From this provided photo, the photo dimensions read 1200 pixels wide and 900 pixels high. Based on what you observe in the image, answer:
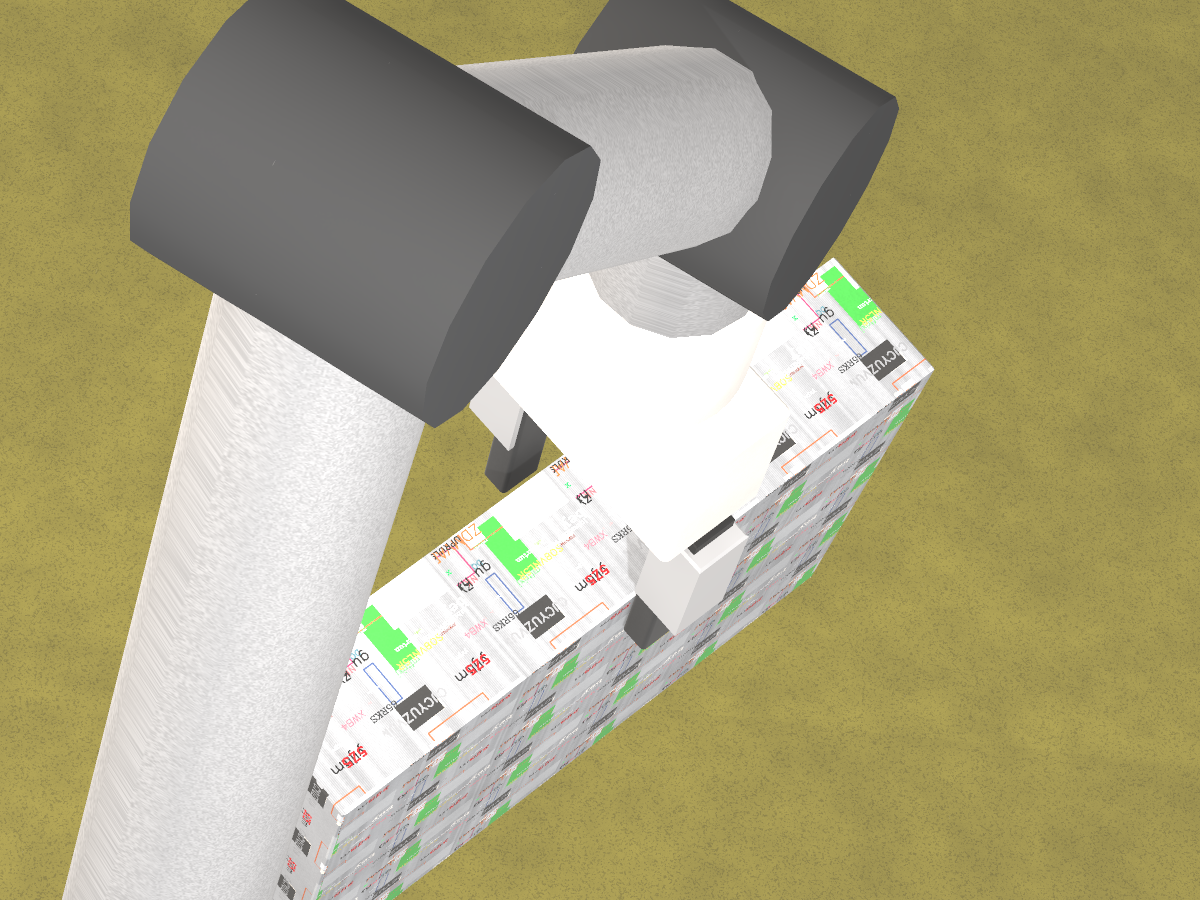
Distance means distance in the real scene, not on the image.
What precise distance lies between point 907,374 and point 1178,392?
73.44 inches

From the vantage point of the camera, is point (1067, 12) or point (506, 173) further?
point (1067, 12)

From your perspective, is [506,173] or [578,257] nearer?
[506,173]

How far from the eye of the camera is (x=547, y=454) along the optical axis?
118.63 inches

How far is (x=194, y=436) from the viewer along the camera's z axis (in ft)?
3.042

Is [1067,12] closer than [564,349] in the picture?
No

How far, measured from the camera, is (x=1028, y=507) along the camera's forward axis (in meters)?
3.095

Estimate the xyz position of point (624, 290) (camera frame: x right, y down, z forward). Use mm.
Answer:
(7, -48, 1151)

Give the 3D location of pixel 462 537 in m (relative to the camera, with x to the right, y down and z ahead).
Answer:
(-0.048, 0.030, 1.334)

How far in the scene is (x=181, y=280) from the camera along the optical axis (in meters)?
3.041

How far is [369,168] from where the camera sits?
84.7 cm

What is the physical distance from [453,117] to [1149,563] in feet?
7.501

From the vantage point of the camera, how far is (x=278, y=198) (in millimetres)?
850

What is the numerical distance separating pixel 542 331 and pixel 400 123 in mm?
384

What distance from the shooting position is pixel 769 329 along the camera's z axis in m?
1.387

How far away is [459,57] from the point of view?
327.4 cm

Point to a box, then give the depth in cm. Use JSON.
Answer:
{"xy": [553, 609], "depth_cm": 132.9}

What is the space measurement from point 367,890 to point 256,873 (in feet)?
1.292
